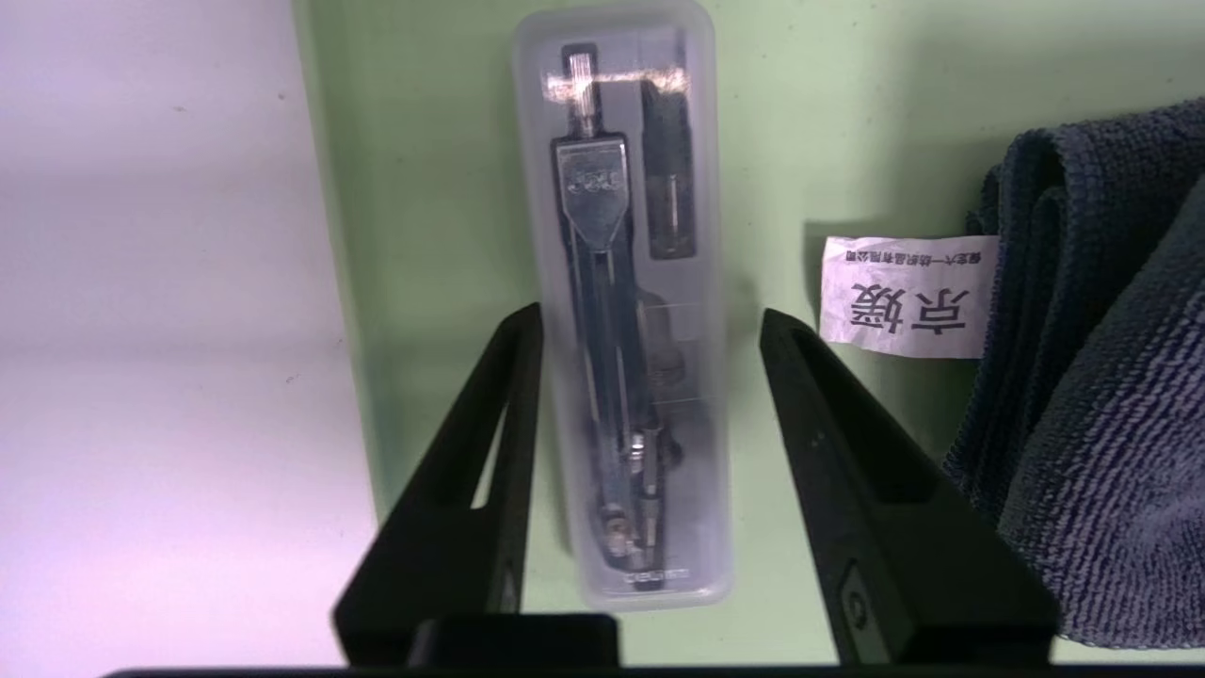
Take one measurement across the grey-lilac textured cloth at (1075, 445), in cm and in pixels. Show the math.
Physical size ≈ 8.9 cm
Opposite edges: (1075, 124), (1075, 639)
Size in pixels = 639 − 124 = 515 px
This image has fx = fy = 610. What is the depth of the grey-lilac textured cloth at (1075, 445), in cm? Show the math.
Distance from the camera = focal length × physical size / size in pixels = 610 × 8.9 / 515 = 10.5 cm
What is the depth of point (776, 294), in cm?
13.2
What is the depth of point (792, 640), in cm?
16.1
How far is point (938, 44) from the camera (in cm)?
11.7
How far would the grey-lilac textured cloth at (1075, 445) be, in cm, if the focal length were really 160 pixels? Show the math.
Distance from the camera = focal length × physical size / size in pixels = 160 × 8.9 / 515 = 2.8 cm
